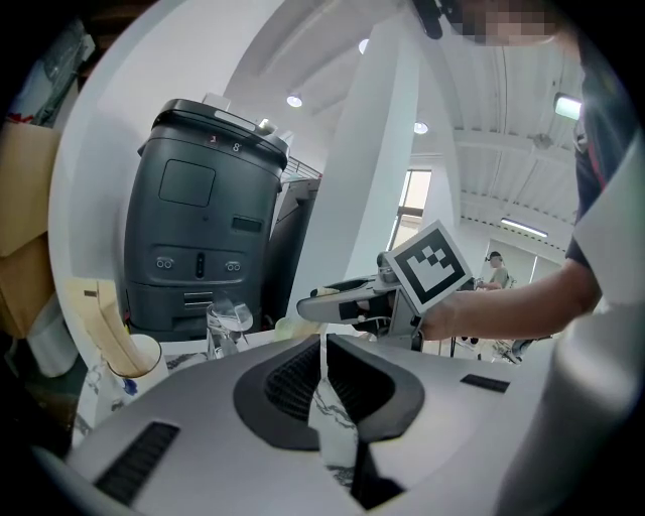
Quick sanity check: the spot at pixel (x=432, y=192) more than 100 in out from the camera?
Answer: yes
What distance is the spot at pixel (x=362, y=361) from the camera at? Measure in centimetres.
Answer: 7.0 cm
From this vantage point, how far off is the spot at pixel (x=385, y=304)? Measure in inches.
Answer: 6.1 in
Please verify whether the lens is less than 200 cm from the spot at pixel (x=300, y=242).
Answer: yes
